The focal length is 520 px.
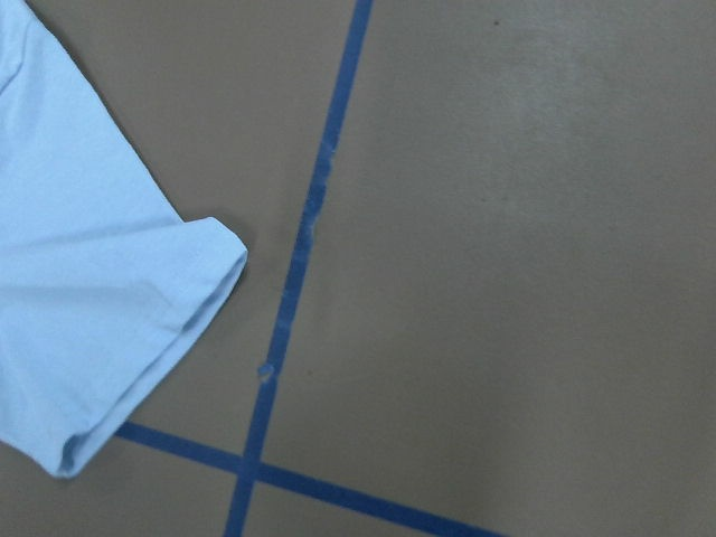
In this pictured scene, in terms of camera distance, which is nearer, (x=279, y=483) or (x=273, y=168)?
(x=279, y=483)

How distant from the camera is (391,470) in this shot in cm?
26.5

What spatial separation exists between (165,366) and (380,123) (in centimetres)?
18.0

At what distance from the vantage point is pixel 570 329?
0.26m

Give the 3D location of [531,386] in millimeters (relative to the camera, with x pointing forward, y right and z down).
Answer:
(260, 87, 60)

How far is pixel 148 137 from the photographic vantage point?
309 mm

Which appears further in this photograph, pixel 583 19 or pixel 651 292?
pixel 583 19

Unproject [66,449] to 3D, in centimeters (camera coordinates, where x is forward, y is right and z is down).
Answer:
(28.9, -16.4, 10.2)

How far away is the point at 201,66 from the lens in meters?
0.31

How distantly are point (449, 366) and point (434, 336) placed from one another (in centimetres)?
1.7

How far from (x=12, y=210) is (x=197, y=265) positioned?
0.13 meters

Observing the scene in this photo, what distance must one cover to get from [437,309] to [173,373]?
150 millimetres

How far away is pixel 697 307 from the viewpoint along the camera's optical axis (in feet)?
0.83

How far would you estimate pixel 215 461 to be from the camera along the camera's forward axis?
0.28 m

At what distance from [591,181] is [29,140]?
0.33 meters

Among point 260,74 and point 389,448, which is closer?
point 389,448

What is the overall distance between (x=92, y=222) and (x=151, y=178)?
0.04m

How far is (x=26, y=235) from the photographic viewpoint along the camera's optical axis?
313 millimetres

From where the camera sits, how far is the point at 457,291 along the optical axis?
270mm

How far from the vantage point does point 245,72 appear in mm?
304

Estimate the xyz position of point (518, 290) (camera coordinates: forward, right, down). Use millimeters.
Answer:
(266, 82, 12)
